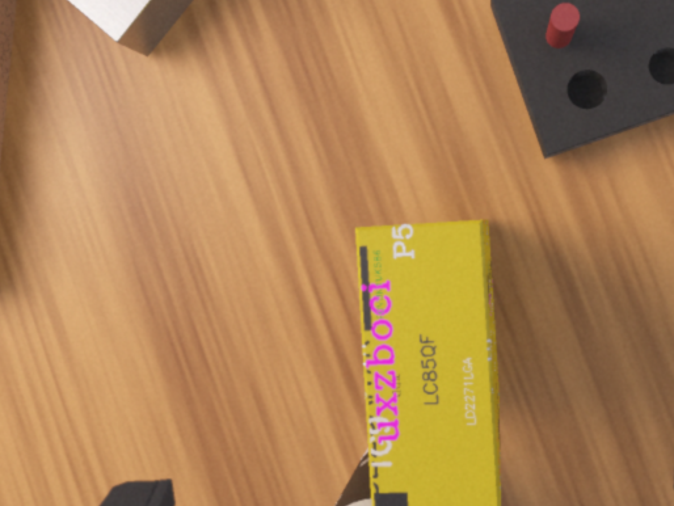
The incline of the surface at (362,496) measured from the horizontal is 90 deg.
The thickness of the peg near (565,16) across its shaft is 1.0 cm.
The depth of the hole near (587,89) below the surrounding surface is 1.4 cm.
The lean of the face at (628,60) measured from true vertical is 90 deg.
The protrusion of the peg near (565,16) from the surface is 3.0 cm.
